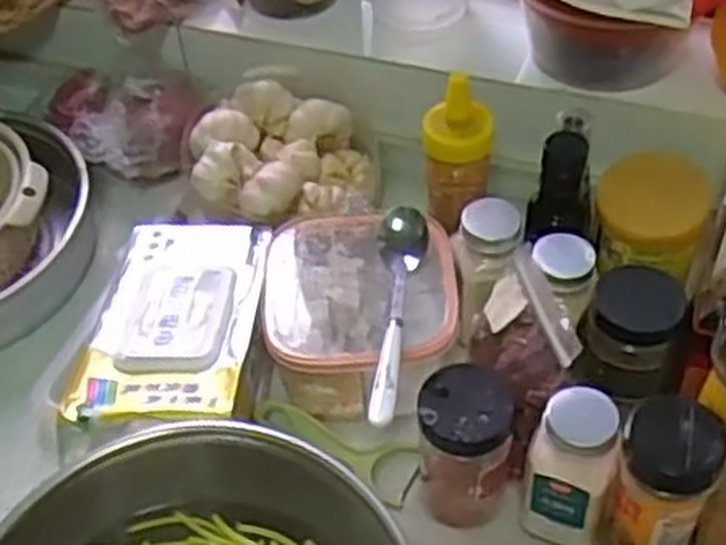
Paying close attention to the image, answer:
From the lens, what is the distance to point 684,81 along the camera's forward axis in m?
0.761

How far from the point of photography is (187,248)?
0.749 meters

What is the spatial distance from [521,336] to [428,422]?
0.311 ft

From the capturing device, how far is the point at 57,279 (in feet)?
2.596

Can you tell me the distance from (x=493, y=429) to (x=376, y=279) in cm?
16.2

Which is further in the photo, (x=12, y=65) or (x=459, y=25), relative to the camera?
(x=12, y=65)

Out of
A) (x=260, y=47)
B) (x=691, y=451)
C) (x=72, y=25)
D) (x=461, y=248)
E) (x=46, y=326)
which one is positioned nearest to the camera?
(x=691, y=451)

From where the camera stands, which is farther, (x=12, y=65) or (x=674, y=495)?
(x=12, y=65)

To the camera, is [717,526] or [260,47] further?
[260,47]

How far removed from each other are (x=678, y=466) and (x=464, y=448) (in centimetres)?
11.9

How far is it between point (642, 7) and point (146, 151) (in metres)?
0.424

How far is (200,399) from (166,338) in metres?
0.061

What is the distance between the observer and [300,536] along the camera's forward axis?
0.557 meters

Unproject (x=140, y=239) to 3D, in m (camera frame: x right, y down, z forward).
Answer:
(-0.173, -0.026, 0.735)

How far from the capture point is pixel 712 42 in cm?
75.6

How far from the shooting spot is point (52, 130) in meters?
0.849

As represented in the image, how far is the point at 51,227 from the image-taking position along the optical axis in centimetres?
83.8

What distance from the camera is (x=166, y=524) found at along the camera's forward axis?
22.56 inches

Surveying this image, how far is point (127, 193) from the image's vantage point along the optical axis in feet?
2.895

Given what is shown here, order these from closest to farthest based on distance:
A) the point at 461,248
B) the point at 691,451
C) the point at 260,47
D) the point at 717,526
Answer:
1. the point at 691,451
2. the point at 717,526
3. the point at 461,248
4. the point at 260,47

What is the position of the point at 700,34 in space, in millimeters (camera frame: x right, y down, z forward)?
(271, -190, 770)

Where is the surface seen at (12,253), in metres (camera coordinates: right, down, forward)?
(-0.299, -0.016, 0.801)

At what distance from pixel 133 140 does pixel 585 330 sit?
421 mm
